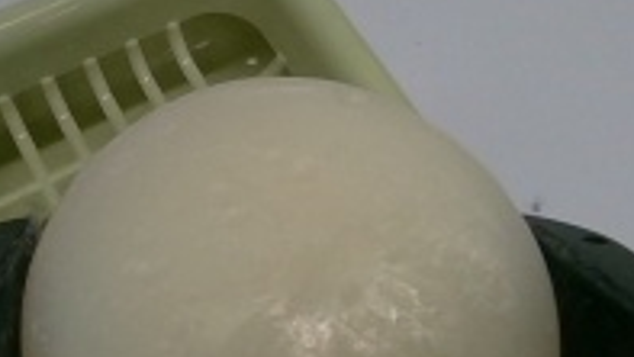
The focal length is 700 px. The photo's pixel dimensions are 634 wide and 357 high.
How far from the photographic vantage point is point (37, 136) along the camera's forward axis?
0.413ft

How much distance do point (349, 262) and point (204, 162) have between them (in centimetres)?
1.9

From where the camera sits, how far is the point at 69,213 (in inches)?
3.11

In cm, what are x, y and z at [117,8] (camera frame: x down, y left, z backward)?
(-3.1, 3.6, -12.5)

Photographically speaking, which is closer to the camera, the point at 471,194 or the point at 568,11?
the point at 471,194

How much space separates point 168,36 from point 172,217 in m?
0.068

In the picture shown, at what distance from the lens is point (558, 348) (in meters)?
0.087

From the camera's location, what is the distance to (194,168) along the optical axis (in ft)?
0.254

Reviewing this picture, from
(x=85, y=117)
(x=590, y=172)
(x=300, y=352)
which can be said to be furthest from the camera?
(x=590, y=172)

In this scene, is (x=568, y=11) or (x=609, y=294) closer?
(x=609, y=294)

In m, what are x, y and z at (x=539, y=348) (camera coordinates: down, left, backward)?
(0.019, -0.025, -0.082)

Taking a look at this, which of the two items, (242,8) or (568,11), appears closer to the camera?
(242,8)

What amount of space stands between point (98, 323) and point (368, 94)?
0.043 m

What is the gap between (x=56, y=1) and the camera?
120 mm

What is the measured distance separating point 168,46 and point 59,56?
21 mm

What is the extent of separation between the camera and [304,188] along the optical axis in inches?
3.03

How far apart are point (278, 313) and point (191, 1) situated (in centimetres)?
7.9

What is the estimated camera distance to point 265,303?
0.232 feet

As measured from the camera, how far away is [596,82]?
0.171 m

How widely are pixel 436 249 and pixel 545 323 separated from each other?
17 millimetres

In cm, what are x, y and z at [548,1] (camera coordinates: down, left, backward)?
(-4.1, -5.4, -17.9)

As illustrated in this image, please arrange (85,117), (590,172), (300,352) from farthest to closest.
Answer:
(590,172)
(85,117)
(300,352)

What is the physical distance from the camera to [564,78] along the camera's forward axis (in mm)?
170
